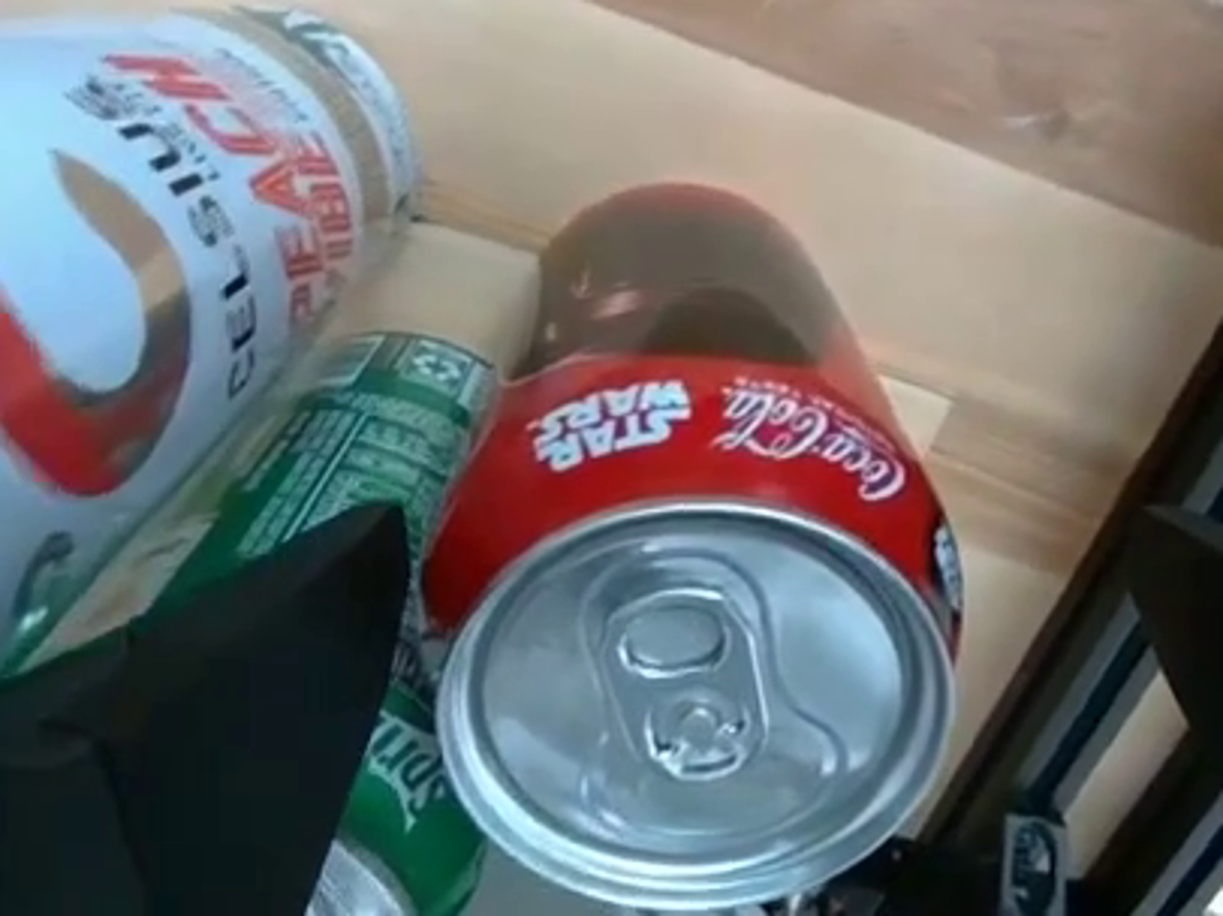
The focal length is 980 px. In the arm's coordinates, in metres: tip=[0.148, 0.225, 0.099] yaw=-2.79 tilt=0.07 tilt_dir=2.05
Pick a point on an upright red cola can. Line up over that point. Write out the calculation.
Upright red cola can: at (700, 631)
Going straight down, the gripper lands at: (797, 536)
Offset right in the image ≈ -0.011 m
Offset up in the image ≈ -0.007 m
Image right, in the arm's axes = (cos(yaw), sin(yaw)) = (cos(-2.79), sin(-2.79)) = (-0.939, -0.344)
Image up, in the arm's axes = (-sin(yaw), cos(yaw)) = (0.344, -0.939)
Move = offset right × image right + offset up × image up = -0.011 × (-0.939, -0.344) + (-0.007) × (0.344, -0.939) = (0.008, 0.010) m
New position = tip + move = (0.148, 0.225) + (0.008, 0.010) = (0.156, 0.235) m
Length of the move = √(0.008² + 0.010²) = 0.013 m
Lined up before the move (within 0.02 m)? 0.013 < 0.02, so yes
